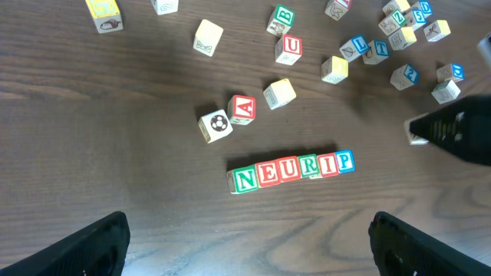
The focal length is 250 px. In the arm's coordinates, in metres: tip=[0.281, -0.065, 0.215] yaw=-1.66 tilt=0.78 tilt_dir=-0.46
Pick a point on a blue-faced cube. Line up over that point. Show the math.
Blue-faced cube: pixel (377, 54)
Spot straight below the gripper: (183, 210)
Offset right in the image ≈ 0.301 m
Offset up in the image ≈ 0.257 m
Image right, in the arm's axes = (cos(yaw), sin(yaw)) = (cos(-1.66), sin(-1.66)) = (-0.089, -0.996)
Image up, in the arm's axes = (-sin(yaw), cos(yaw)) = (0.996, -0.089)
Move = offset right × image right + offset up × image up = 0.301 × (-0.089, -0.996) + 0.257 × (0.996, -0.089) = (0.229, -0.323) m
Goal = tip + move = (0.281, -0.065) + (0.229, -0.323) = (0.510, -0.388) m
Distance to move = √(0.229² + (-0.323)²) = 0.396 m
Already lined up (within 0.02 m)? 0.396 ≥ 0.02, so no
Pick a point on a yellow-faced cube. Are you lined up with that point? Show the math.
Yellow-faced cube: pixel (334, 66)
Spot straight below the gripper: (183, 210)
Offset right in the image ≈ 0.210 m
Offset up in the image ≈ 0.215 m
Image right, in the arm's axes = (cos(yaw), sin(yaw)) = (cos(-1.66), sin(-1.66)) = (-0.089, -0.996)
Image up, in the arm's axes = (-sin(yaw), cos(yaw)) = (0.996, -0.089)
Move = offset right × image right + offset up × image up = 0.210 × (-0.089, -0.996) + 0.215 × (0.996, -0.089) = (0.195, -0.228) m
Goal = tip + move = (0.281, -0.065) + (0.195, -0.228) = (0.476, -0.293) m
Distance to move = √(0.195² + (-0.228)²) = 0.300 m
Lined up (within 0.02 m)? 0.300 ≥ 0.02, so no
